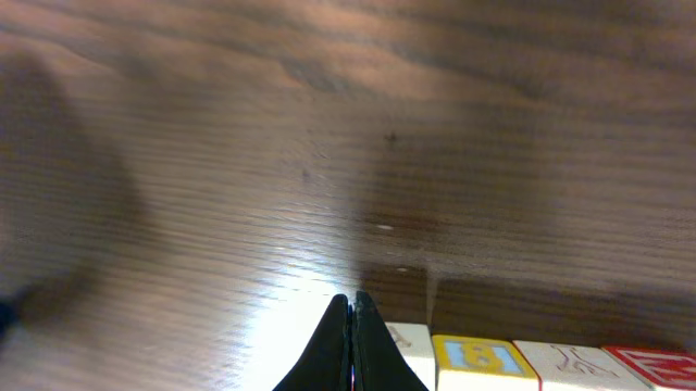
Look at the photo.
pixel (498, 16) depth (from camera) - 13.6 centimetres
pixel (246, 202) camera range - 14.9 centimetres
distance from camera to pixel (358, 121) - 14.3 centimetres
